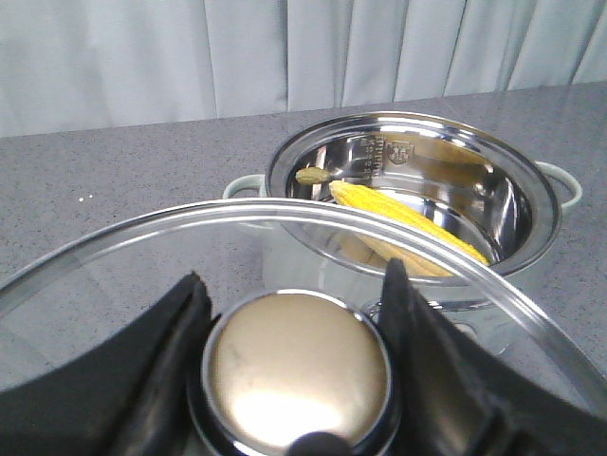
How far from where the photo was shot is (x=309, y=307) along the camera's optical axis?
10.6 centimetres

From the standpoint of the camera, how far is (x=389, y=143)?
1.584 ft

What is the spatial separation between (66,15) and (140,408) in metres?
0.667

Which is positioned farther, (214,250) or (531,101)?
(531,101)

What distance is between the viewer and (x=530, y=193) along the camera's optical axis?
38.4 cm

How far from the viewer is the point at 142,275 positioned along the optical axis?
0.451 meters

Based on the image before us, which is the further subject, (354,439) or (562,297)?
(562,297)

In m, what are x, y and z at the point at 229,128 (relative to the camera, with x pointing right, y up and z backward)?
(-0.118, 0.122, -0.730)

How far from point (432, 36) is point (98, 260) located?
69.8 centimetres

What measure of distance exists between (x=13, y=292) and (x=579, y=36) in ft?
3.058

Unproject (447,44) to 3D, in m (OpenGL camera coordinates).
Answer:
(0.233, 0.265, -0.763)

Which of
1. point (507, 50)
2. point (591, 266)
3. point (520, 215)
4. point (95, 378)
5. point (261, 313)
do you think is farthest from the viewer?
point (507, 50)

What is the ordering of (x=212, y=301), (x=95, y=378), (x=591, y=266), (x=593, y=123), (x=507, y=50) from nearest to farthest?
(x=95, y=378)
(x=212, y=301)
(x=591, y=266)
(x=593, y=123)
(x=507, y=50)

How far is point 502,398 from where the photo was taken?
71 mm

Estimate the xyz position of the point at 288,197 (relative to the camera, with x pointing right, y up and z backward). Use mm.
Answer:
(-13, 8, -385)

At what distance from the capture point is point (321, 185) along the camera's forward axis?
0.462 metres

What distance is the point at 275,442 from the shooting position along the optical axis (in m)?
0.082

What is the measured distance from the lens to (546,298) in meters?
0.462

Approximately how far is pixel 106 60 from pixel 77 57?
0.037m

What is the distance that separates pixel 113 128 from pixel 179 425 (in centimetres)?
70.8

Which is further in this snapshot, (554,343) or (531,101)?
(531,101)

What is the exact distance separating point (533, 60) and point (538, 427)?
89.3 cm

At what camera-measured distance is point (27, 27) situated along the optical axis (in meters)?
0.603
